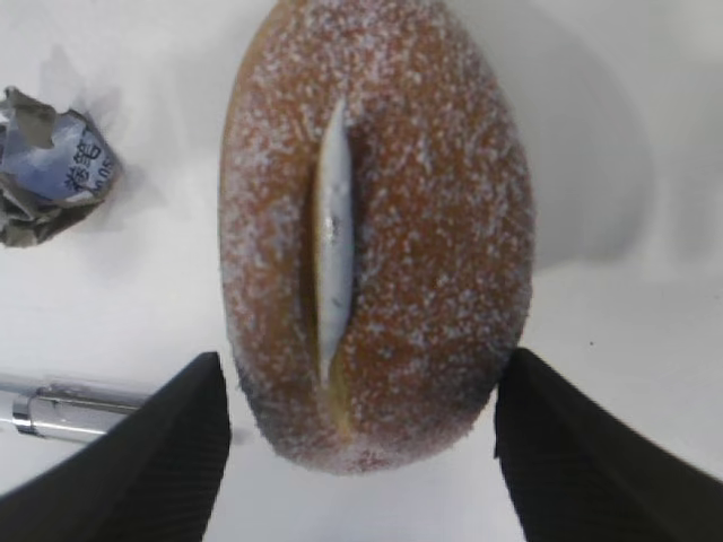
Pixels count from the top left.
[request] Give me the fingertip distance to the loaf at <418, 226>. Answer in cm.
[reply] 4.4cm
